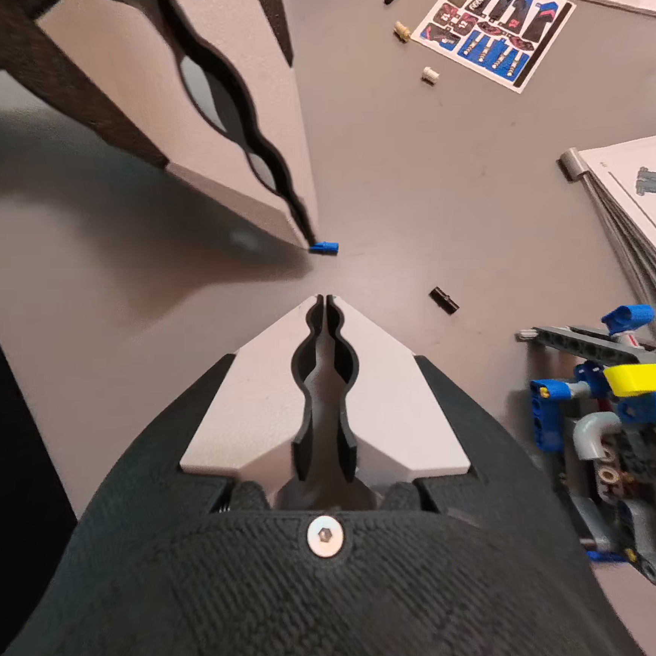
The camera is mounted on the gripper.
[request] Measure how far the black peg at [443, 300] and the blue peg at [325, 247] are from each other. Round it. Write numbers in words.
[reply] Seven centimetres.
[request] How far is the sticker sheet at [491, 25] from the spot at pixel [79, 88]? Round it. Write numbers in words.
[reply] Twenty-five centimetres.
[request] What distance is the sticker sheet at [491, 25] from the camera at? Round it. Write numbers in words.
[reply] Twenty centimetres.
[request] I need to know which of the black peg at [443, 300] and the spot at pixel [401, 76] is farther from the camera.
[reply] The spot at pixel [401, 76].
[request] What distance is the spot at pixel [42, 181] from the camera at? Round it. Write numbers in words.
[reply] Seventeen centimetres.
[request] what depth is the tabletop at [413, 197] at
Round it. Write numbers in words.
[reply] Seventeen centimetres.
[request] Along the viewing direction, how far away is the blue peg at [325, 247]? Round it. Write numbers in words.
[reply] Sixteen centimetres.
